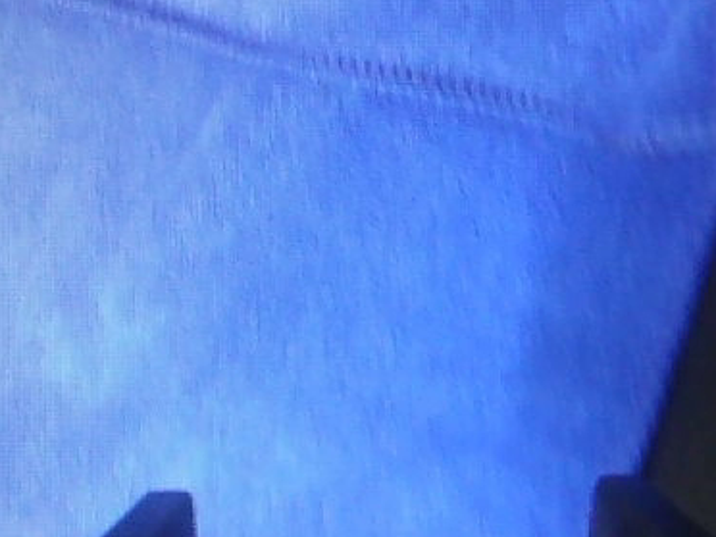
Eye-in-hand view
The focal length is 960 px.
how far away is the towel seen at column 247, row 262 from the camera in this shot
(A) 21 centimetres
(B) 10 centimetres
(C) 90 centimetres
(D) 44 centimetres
(A)
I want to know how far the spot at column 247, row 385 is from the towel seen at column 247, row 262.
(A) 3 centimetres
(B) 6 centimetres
(A)
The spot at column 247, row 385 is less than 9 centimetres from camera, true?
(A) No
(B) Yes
(A)
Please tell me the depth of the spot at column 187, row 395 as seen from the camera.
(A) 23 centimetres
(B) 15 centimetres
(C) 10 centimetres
(A)
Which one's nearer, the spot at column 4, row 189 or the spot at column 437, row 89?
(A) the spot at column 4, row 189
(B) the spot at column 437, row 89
(B)
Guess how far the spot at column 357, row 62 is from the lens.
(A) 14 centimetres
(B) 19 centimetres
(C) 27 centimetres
(B)
